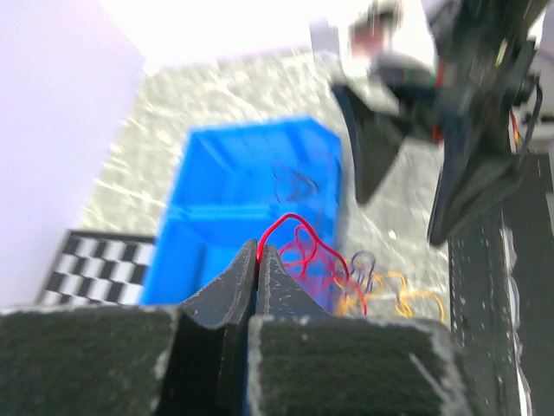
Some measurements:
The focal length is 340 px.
From the viewpoint of this photo, the spot at pixel (400, 288) is eighteen inches away.
From the viewpoint of this photo, the spot at pixel (99, 47) is thirty inches away.
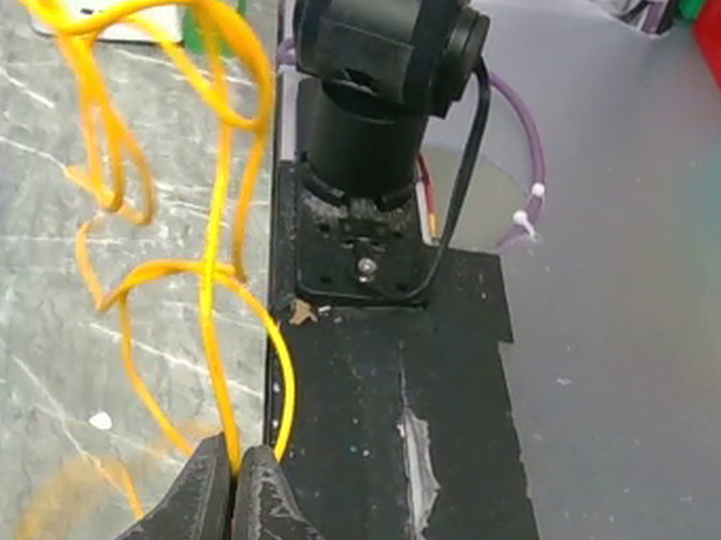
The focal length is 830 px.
From the viewpoint of this photo, the spot at pixel (282, 524) is four inches away.
From the viewpoint of this photo, the spot at pixel (280, 114) is twenty-one inches away.
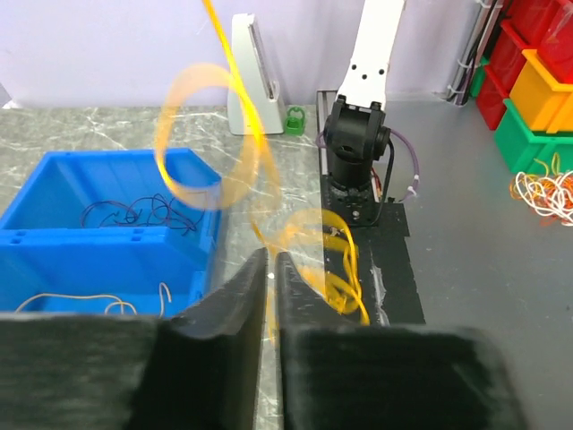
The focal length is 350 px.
From the viewpoint of this photo, the spot at pixel (448, 150) is twenty-five inches away.
From the viewpoint of this photo, the spot at pixel (520, 354) is sixteen inches away.
